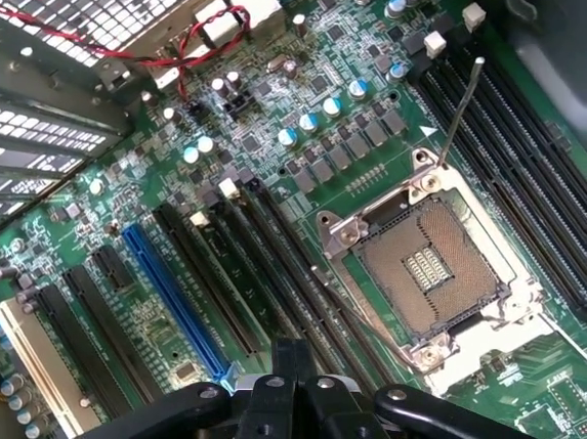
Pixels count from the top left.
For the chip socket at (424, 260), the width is 5.0 cm.
